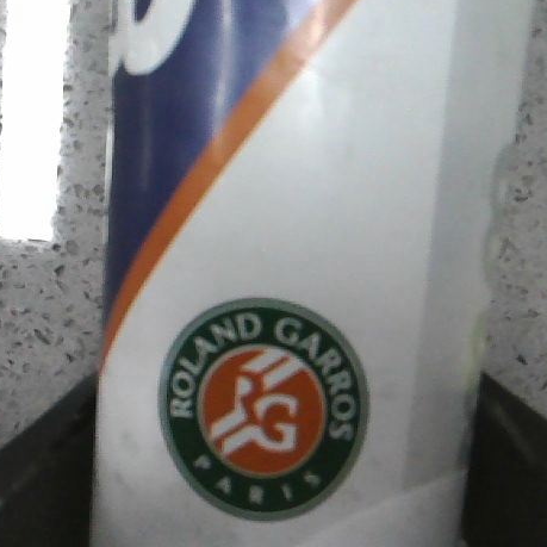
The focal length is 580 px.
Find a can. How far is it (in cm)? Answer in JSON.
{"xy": [314, 124], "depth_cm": 6.9}
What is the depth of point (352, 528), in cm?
7.8
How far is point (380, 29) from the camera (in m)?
0.068
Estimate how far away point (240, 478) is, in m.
0.076
